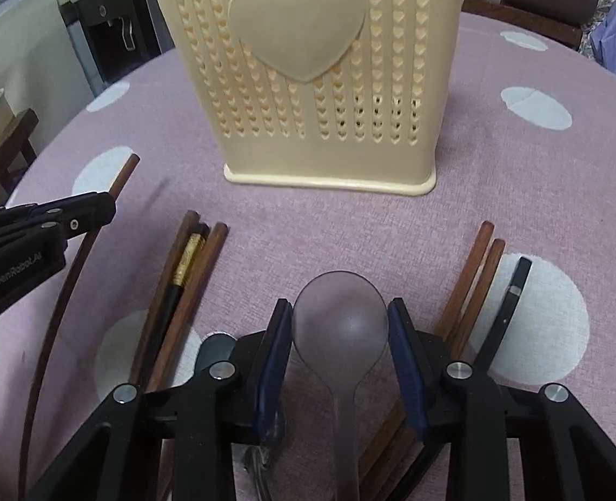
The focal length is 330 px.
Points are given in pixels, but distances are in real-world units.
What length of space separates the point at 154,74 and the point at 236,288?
0.355 m

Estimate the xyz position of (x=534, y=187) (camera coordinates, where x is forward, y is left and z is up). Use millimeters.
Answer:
(170, -140, 37)

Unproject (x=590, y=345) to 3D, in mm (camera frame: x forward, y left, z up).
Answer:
(111, -133, -50)

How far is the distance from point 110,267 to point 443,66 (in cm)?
21.2

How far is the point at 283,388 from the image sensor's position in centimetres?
13.2

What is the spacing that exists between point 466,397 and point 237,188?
176 millimetres

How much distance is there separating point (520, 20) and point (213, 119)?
633mm

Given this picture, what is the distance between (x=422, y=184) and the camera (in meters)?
0.178

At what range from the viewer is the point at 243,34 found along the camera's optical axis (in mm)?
119

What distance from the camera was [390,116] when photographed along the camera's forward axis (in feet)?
0.470

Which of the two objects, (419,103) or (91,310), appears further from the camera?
(91,310)

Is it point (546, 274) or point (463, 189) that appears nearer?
point (546, 274)

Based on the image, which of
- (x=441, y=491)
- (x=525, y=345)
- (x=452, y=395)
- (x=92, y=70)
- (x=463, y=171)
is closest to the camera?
(x=452, y=395)

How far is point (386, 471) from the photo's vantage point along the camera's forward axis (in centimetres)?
10.3

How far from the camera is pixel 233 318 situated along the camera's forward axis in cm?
15.4

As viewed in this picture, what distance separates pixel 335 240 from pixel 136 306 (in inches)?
4.54

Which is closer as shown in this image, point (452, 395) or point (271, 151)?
point (452, 395)

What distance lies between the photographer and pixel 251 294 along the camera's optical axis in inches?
6.29

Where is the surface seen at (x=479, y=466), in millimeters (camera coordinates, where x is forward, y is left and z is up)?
(46, -30, -41)

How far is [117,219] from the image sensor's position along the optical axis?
0.207 meters

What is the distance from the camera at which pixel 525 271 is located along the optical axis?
136 mm

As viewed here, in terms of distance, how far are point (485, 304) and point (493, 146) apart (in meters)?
0.122

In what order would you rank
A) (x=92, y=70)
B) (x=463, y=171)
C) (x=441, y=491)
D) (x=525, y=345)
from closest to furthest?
(x=441, y=491) → (x=525, y=345) → (x=463, y=171) → (x=92, y=70)
